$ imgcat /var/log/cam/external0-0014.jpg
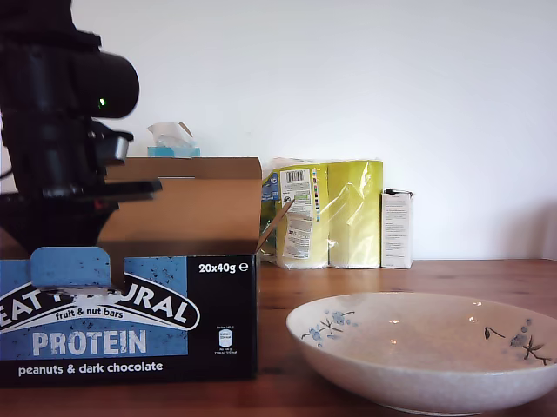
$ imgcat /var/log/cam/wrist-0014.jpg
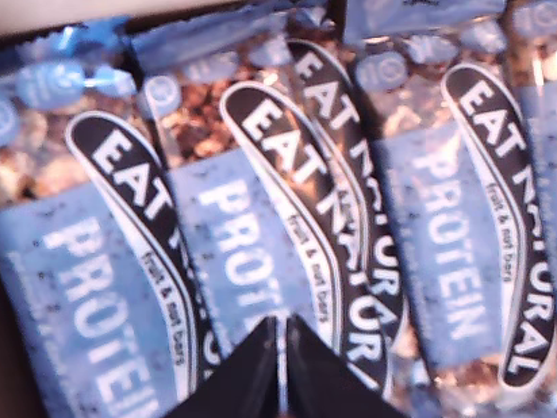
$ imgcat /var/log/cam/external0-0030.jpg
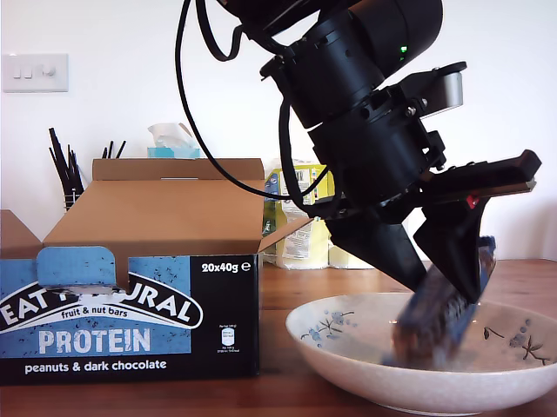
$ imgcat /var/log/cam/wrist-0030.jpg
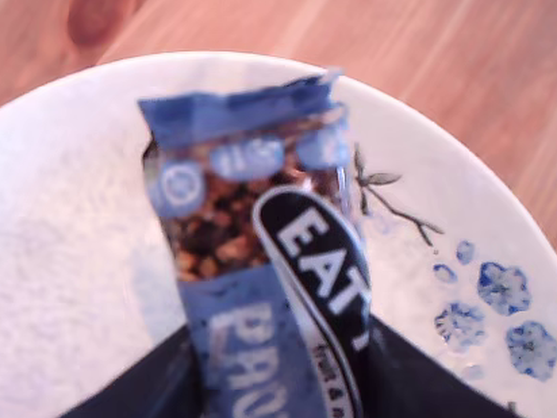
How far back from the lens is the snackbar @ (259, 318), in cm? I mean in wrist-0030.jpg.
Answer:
11.1
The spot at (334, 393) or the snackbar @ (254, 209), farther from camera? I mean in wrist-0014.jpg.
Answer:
snackbar @ (254, 209)
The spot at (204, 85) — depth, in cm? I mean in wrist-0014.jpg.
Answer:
14.0
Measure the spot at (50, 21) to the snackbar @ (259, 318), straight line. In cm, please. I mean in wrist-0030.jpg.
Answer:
14.9
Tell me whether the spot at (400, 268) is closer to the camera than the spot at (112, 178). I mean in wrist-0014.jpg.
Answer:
No
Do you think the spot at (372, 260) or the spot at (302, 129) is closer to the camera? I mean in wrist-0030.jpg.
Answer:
spot at (302, 129)
